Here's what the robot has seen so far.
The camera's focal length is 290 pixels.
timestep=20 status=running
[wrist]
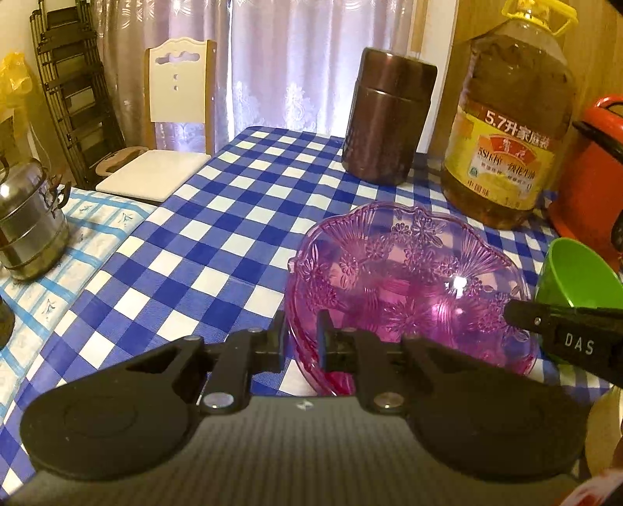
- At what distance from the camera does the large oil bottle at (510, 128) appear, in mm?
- approximately 265 mm
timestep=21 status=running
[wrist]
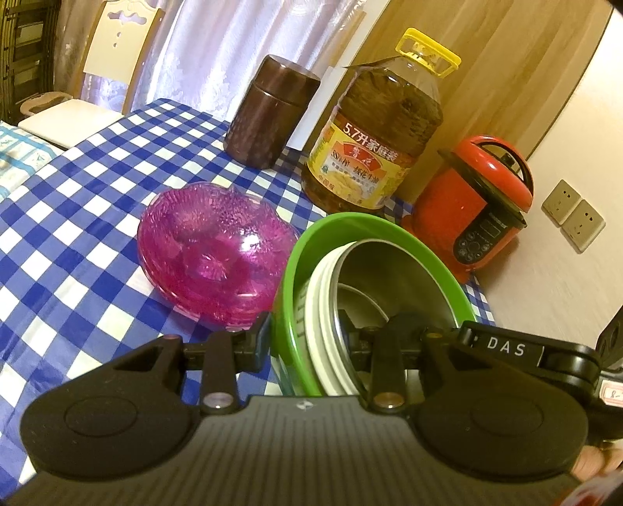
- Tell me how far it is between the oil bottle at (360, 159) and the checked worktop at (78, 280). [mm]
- approximately 409 mm
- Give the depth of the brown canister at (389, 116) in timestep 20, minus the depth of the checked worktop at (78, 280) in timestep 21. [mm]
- 141 mm
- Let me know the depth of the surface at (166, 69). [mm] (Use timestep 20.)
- approximately 1008 mm
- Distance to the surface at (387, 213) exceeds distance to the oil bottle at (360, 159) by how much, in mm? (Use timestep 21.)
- approximately 191 mm
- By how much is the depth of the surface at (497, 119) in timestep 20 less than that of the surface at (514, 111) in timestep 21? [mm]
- 225 mm
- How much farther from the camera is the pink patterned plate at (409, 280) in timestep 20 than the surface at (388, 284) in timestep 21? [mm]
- 49 mm
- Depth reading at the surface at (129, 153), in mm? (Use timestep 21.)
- approximately 371 mm
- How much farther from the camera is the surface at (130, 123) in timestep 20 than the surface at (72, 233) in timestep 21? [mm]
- 1326 mm
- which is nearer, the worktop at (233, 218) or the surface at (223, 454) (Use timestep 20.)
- the surface at (223, 454)
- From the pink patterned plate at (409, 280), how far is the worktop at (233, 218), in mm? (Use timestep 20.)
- approximately 203 mm
